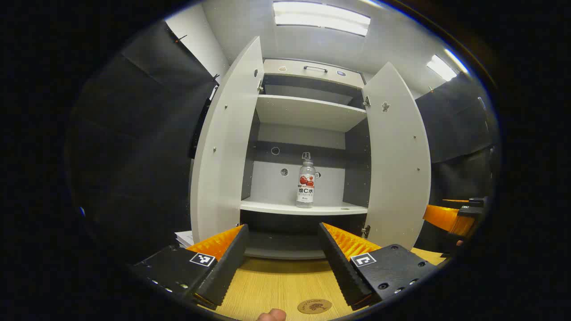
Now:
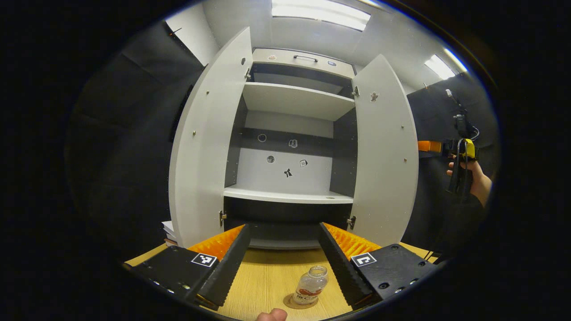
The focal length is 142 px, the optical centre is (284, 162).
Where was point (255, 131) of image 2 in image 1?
[268, 144]
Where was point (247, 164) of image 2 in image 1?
[261, 177]
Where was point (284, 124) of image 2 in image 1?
[298, 135]
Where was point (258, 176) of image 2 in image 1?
[272, 189]
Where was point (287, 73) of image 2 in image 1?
[299, 80]
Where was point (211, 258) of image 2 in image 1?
on the gripper
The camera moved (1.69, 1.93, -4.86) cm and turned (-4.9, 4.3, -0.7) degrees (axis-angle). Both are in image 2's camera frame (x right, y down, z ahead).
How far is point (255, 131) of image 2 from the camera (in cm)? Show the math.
Same point in image 1: (268, 144)
Lens distortion: too large to triangulate
Depth by eye ≈ 67.6 cm
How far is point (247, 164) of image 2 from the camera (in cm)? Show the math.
Same point in image 1: (261, 177)
Lens distortion: small
With the camera's turn undone = (261, 177) rotated by (4.9, -4.3, 0.7) degrees = (250, 165)
Parallax in x = 250 - 247 = 3 px, too small to triangulate
Depth by eye ≈ 67.5 cm
